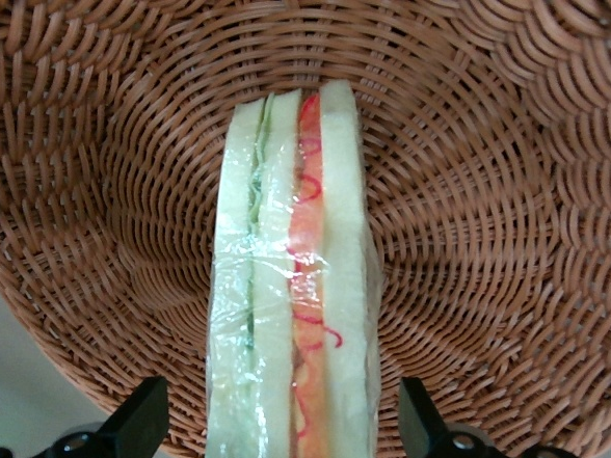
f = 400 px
Query: Relative move from jaws to the wrapped sandwich at column 293, row 311 in centimetres? Digits only. Count right and down and forward as positive.
Result: (0.5, -4.1, -3.4)
